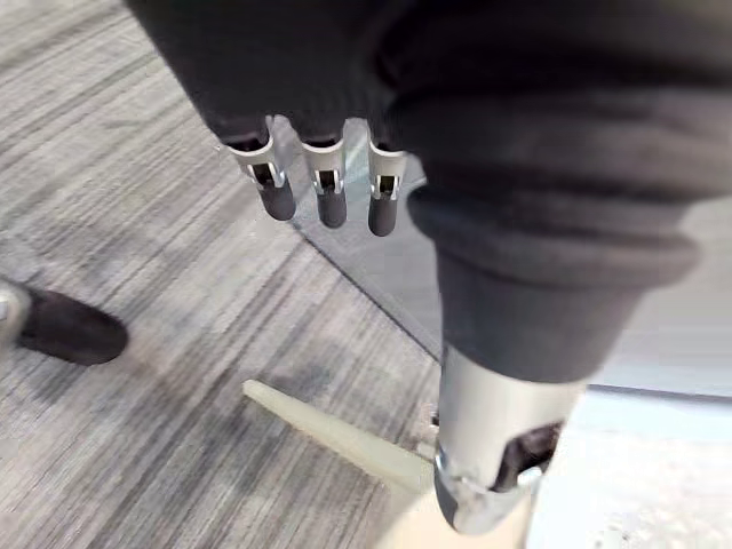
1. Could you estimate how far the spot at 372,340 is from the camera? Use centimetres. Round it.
The camera is 66 cm from the spot at 372,340.
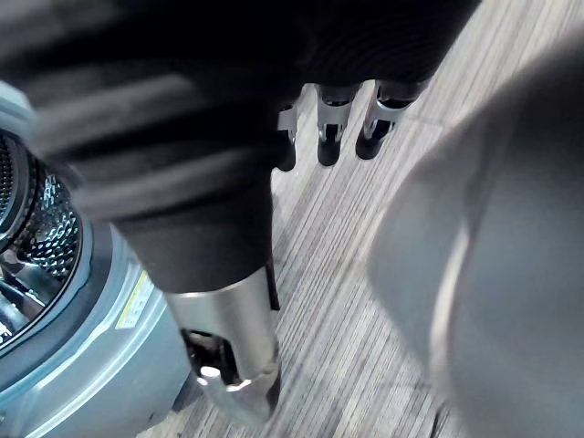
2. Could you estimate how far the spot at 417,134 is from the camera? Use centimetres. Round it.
The camera is 55 cm from the spot at 417,134.
